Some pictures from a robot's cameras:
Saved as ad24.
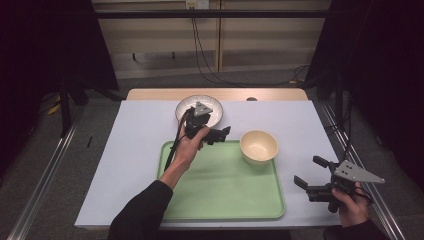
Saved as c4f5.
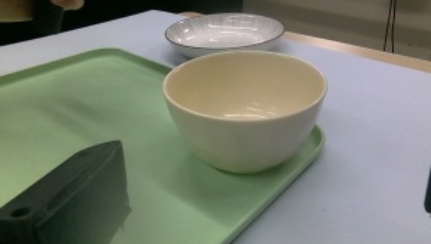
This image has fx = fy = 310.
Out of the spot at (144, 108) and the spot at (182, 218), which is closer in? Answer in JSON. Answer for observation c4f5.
{"result": "spot at (182, 218)"}
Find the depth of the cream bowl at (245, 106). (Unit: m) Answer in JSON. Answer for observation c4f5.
{"result_m": 0.297}
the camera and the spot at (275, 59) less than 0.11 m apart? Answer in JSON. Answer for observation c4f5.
{"result": false}
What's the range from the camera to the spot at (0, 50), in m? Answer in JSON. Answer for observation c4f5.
{"result_m": 0.536}
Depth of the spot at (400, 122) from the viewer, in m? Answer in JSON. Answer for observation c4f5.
{"result_m": 0.284}
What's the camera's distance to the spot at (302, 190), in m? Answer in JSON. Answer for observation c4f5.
{"result_m": 0.223}
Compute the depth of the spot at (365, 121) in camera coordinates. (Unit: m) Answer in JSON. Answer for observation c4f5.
{"result_m": 0.290}
